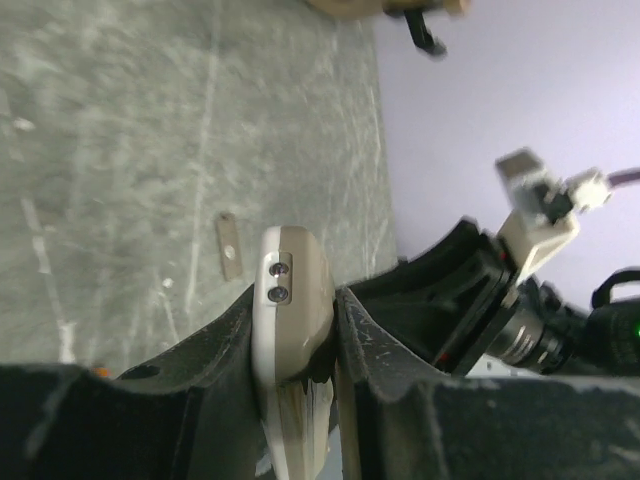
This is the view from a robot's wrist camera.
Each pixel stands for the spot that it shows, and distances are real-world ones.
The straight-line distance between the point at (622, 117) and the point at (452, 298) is 0.53 meters.
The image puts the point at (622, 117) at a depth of 0.61 meters.
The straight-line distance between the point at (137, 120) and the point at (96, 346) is 0.16 meters.
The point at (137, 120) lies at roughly 0.31 meters from the camera.
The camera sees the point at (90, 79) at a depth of 0.28 meters.
